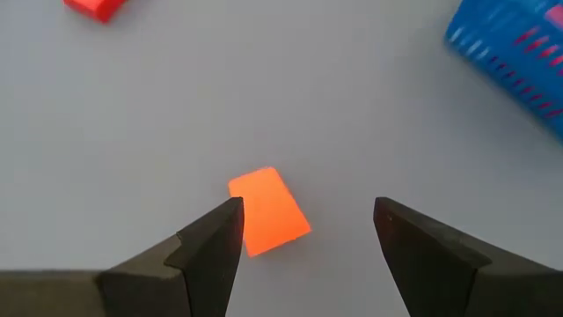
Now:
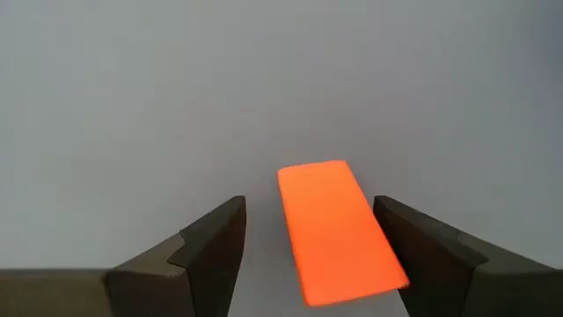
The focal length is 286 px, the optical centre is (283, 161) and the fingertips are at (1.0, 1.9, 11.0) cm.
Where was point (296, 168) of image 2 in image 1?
[242, 178]
